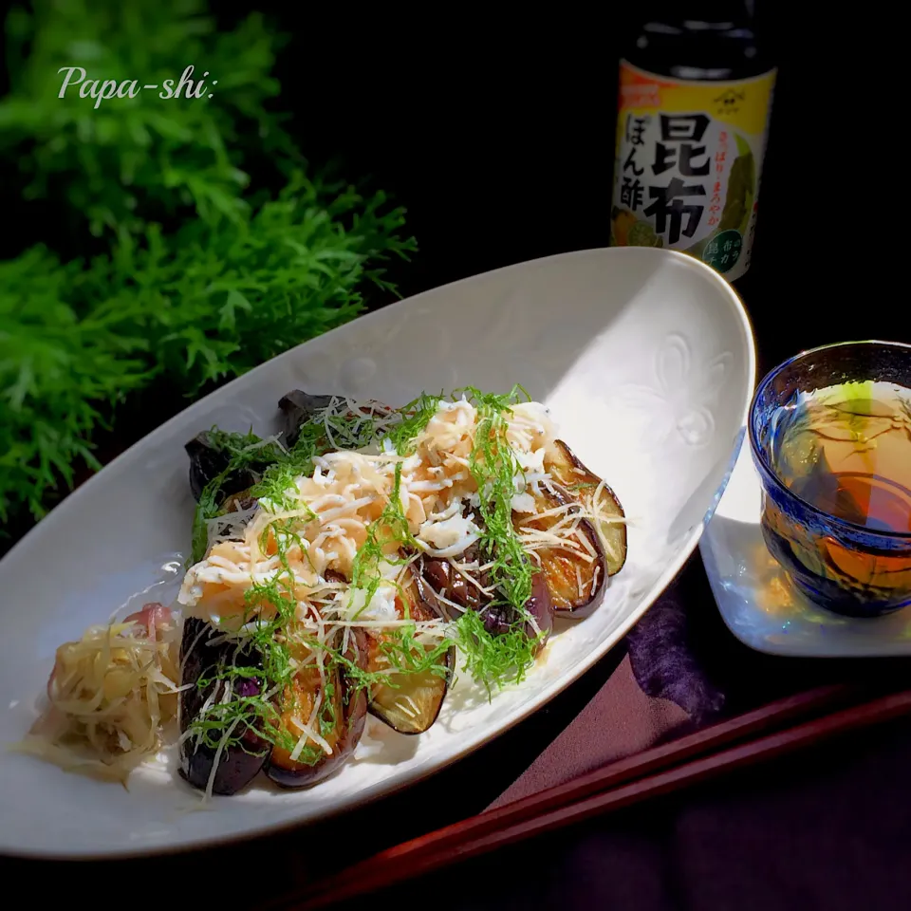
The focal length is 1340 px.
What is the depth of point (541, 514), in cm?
48.2
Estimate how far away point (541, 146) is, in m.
0.700
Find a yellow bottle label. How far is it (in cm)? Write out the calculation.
Position in the image: (690, 165)
Endpoints: (686, 80), (692, 254)
Span in the image = √((692 − 686)² + (254 − 80)²) = 174 px
True span ≈ 7.5 cm
Depth = focal length × true span / span in the image = 1340 × 7.5 / 174 = 57.8 cm
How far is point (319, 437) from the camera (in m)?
0.514
